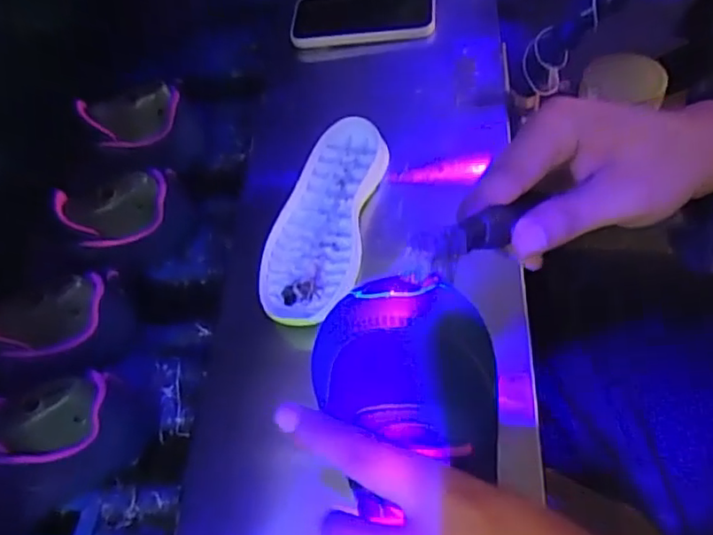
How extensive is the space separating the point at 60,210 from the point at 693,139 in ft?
1.533

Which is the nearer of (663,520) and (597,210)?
(597,210)

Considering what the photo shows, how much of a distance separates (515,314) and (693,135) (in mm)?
176

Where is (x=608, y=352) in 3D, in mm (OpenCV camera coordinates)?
(214, 73, 516)

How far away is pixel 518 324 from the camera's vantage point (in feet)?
1.454

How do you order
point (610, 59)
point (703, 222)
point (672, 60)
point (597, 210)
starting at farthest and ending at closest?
point (672, 60)
point (610, 59)
point (703, 222)
point (597, 210)

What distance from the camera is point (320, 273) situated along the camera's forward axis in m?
0.483

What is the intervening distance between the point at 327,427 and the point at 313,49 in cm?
50.6

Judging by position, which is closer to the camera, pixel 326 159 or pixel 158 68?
pixel 326 159

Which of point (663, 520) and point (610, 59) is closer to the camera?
point (663, 520)

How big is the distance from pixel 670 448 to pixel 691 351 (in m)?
0.080

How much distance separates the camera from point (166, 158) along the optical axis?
0.629 meters

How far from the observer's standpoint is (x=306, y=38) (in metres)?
0.647

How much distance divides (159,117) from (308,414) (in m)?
0.431

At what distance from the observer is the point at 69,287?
1.578 ft

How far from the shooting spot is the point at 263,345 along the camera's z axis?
19.92 inches

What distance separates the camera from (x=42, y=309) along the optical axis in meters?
0.475

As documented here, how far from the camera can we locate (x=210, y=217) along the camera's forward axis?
0.599 metres

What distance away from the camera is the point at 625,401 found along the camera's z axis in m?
0.503

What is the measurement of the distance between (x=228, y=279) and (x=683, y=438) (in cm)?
40.5

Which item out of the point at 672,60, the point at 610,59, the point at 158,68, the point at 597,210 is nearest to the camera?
the point at 597,210

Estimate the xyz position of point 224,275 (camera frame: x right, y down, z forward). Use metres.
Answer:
(-0.122, 0.008, 0.558)

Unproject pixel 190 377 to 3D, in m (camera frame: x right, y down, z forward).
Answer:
(-0.141, 0.094, 0.513)
